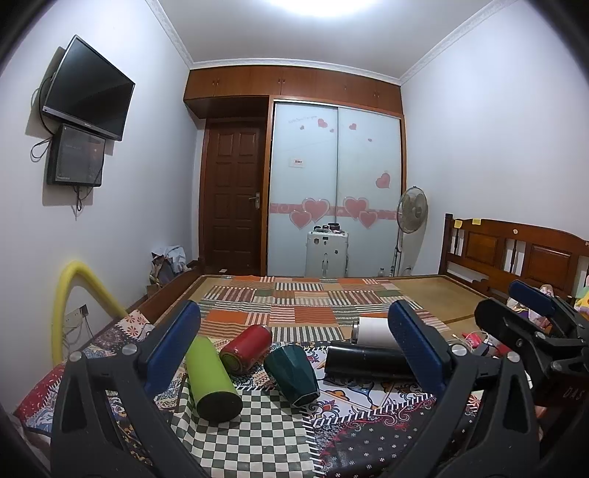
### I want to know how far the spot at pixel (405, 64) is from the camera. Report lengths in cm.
The camera is 161.0 cm from the spot at pixel (405, 64).

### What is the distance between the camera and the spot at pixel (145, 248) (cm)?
It's 148.9 cm away.

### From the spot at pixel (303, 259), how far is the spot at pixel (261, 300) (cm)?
Just about 113.9 cm.

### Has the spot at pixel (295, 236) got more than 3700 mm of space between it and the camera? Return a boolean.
False

